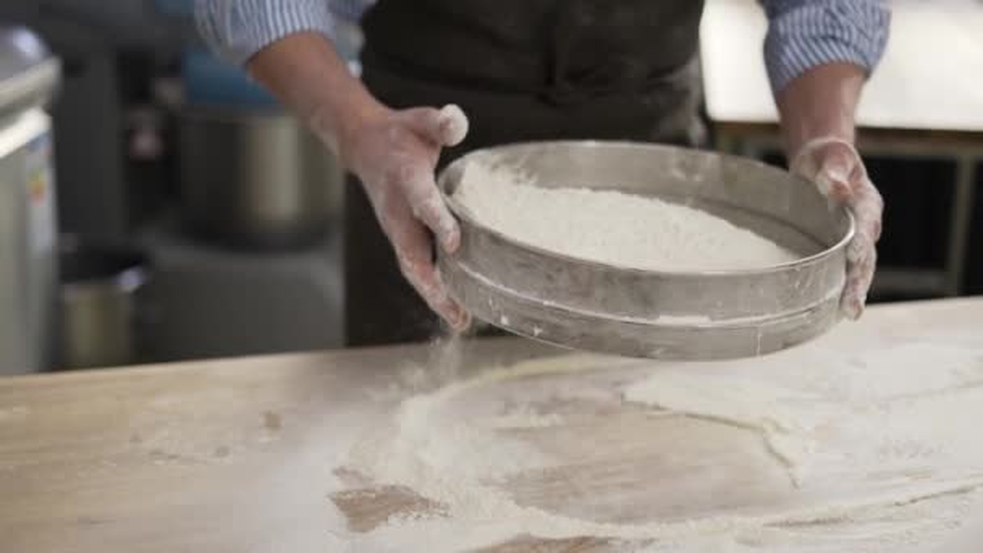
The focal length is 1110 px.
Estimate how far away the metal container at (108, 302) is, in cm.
266.6
